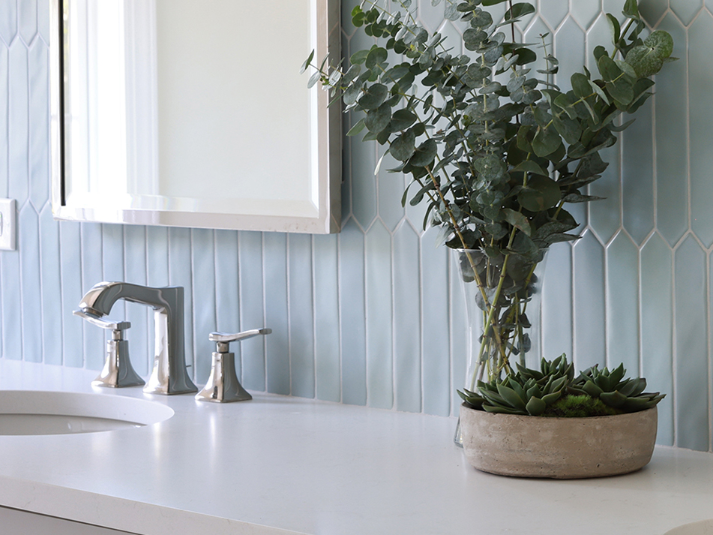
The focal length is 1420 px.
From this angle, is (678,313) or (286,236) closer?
(678,313)

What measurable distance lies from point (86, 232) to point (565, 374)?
2.99ft

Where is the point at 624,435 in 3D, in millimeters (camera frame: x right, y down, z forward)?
(231, 145, 1214)

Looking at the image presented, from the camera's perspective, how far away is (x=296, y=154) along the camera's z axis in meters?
1.66

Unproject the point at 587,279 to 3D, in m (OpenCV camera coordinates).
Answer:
(0.23, 0.01, 1.42)

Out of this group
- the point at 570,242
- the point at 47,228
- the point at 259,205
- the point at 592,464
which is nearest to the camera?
the point at 592,464

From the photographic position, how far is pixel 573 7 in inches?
55.0

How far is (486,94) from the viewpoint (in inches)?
51.1

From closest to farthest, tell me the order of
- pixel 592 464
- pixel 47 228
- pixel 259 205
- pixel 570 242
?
pixel 592 464, pixel 570 242, pixel 259 205, pixel 47 228

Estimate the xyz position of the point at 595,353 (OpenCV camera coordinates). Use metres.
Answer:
(0.24, 0.09, 1.42)

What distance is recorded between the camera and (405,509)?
3.69 ft

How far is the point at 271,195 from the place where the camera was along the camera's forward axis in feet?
5.54

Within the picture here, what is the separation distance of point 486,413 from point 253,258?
1.97ft

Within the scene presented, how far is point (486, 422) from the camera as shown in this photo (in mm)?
1221

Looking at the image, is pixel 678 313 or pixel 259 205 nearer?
pixel 678 313

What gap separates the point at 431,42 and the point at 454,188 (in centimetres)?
24

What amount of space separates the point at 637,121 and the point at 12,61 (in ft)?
3.34

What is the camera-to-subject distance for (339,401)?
1677mm

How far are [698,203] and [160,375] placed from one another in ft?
2.42

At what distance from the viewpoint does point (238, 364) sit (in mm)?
1785

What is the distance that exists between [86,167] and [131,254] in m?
0.13

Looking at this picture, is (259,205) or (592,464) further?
(259,205)

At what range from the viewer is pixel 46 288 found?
202 cm
